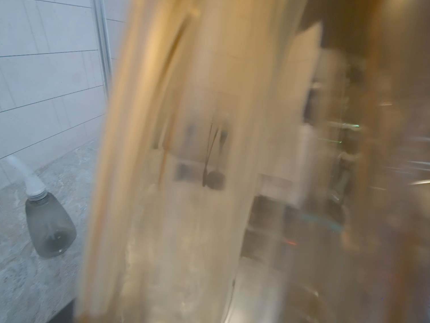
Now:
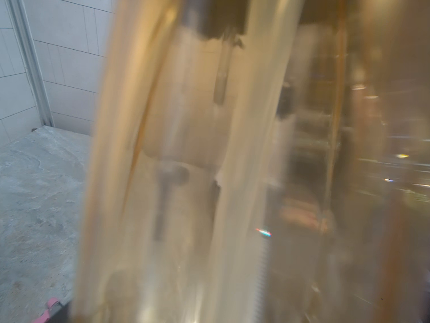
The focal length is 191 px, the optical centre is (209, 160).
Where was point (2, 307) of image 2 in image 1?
[77, 275]
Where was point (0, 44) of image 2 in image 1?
[88, 63]
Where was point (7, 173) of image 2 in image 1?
[85, 167]
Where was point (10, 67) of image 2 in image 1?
[93, 81]
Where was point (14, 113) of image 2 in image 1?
[92, 118]
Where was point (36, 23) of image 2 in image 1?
[114, 45]
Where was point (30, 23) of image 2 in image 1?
[110, 45]
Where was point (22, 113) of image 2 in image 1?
[98, 118]
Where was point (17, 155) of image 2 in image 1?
[92, 153]
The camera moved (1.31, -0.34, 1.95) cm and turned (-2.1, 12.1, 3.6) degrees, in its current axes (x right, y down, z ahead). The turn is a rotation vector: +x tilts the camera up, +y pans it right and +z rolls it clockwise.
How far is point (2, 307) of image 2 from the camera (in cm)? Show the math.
Match in image 1: (77, 275)
Lens distortion: small, but non-square pixels can throw off triangulation
Depth by eye ≈ 33.6 cm
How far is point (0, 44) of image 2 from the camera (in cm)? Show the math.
Match in image 1: (88, 63)
Lens distortion: small, but non-square pixels can throw off triangulation
Depth by eye ≈ 58.8 cm
